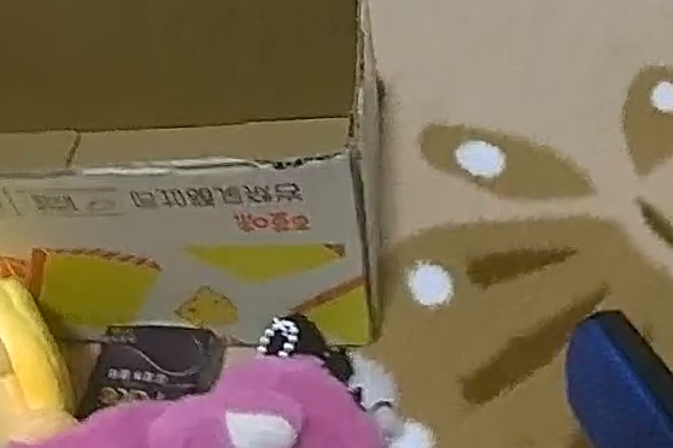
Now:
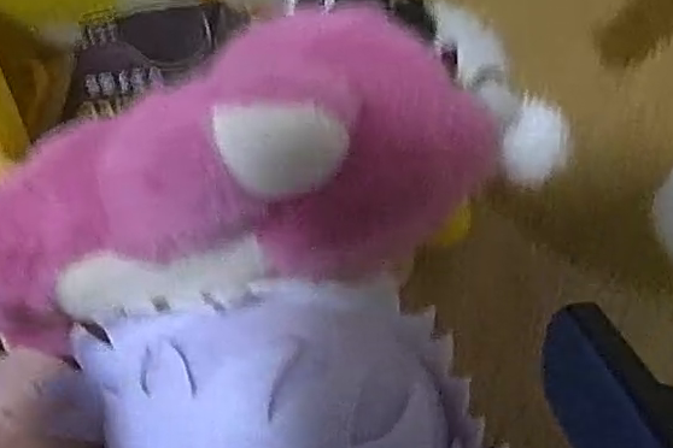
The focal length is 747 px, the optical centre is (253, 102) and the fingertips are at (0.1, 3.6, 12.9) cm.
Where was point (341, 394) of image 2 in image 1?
out of view
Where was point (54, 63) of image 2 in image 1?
[80, 347]
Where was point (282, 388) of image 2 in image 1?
out of view
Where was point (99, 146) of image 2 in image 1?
[148, 420]
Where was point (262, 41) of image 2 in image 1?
[249, 372]
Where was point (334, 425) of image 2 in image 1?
out of view
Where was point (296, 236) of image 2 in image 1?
out of view
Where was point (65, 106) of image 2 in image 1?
[90, 379]
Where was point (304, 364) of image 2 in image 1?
out of view
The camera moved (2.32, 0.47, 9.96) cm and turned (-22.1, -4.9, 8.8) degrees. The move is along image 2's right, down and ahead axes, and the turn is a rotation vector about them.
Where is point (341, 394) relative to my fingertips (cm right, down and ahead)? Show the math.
Same point in image 1: out of view, so can't triangulate
Depth by eye ≈ 11.5 cm
Right of the camera ≈ 1.5 cm
Down from the camera ≈ 4.8 cm
From the fingertips = (right, down, depth) - fingertips = (1.5, 4.8, 11.5) - (0.1, 3.6, 12.9) = (1.4, 1.2, -1.4) cm
Between the fingers? yes
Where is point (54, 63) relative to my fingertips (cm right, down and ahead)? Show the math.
Same point in image 1: (80, 347)
Lens distortion: noticeable, but triangulation still works here
Without the rotation = (80, 347) rotated by (22.1, 4.9, -8.8) degrees = (169, 67)
Parallax in x = 169 - 54 = 115 px
Pixels from centre = 169 - 253 = -84 px
Depth = (focal length · move right - pixels from centre · move ahead) / parallax = (747 · 2.32 - (-84) · 9.96) / 115 = (1733.04 - (-836.64)) / 115 = 2569.68 / 115 = 22.3 cm
Right of the camera ≈ -6.1 cm
Down from the camera ≈ -1.2 cm
From the fingertips = (right, down, depth) - fingertips = (-6.1, -1.2, 22.3) - (0.1, 3.6, 12.9) = (-6.2, -4.8, 9.4) cm
Between the fingers? no
